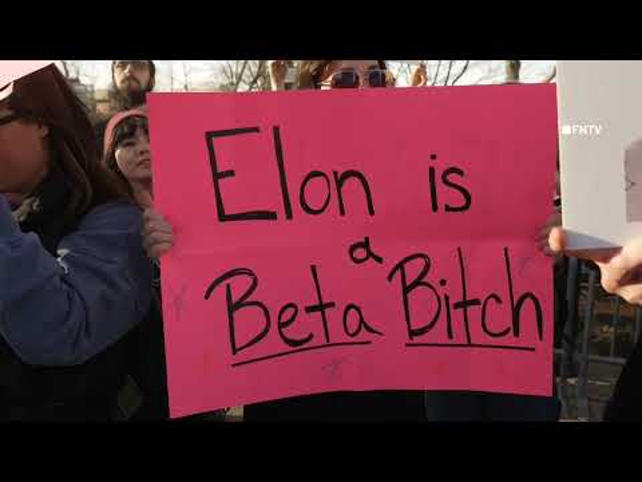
| true distance the dark sunglasses at column 356, row 79 to the pink protest sign at column 353, row 243 | 0.3 meters |
| width of the pink protest sign at column 353, row 243 in scene | 0.7 meters |
